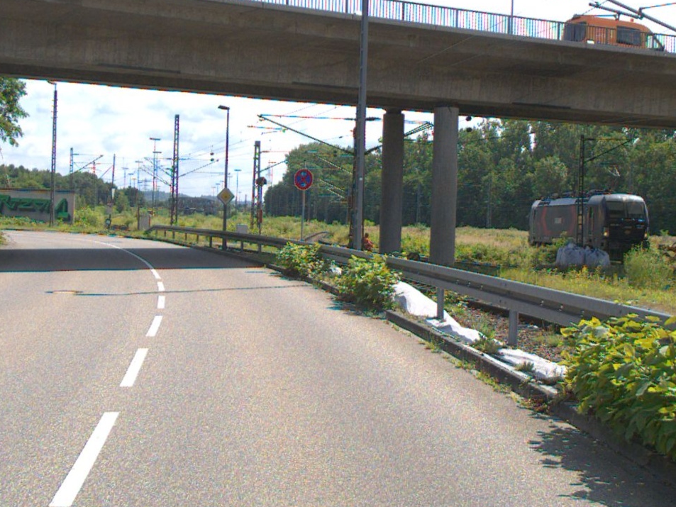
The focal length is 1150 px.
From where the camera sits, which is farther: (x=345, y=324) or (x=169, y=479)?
(x=345, y=324)

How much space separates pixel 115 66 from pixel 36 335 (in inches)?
955

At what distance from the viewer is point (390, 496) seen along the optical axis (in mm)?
6358

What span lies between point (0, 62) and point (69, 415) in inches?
1190

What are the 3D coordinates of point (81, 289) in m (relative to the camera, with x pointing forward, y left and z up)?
(23.62, 5.31, -0.72)

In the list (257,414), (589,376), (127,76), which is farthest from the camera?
(127,76)

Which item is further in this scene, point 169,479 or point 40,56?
point 40,56

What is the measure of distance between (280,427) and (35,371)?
393 cm

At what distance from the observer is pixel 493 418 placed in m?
8.91

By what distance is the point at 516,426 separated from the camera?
850 cm

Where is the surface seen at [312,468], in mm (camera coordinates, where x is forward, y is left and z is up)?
(7040, 158, -1251)

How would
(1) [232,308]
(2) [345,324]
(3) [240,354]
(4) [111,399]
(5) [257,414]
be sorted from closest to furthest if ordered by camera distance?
(5) [257,414] < (4) [111,399] < (3) [240,354] < (2) [345,324] < (1) [232,308]

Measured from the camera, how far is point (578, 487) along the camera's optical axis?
658cm

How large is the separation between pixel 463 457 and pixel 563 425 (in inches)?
55.7

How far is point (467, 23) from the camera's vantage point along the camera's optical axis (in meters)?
41.8

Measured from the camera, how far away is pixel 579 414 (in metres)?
8.89

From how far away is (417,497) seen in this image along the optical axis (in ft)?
20.9

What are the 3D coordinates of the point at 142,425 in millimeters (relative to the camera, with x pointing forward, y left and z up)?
(8390, 1435, -1203)

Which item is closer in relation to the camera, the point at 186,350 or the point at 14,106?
the point at 186,350

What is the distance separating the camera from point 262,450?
24.6 ft

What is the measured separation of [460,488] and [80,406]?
3.93m

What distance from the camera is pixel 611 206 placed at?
6850 cm

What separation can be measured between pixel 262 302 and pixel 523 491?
13900 mm
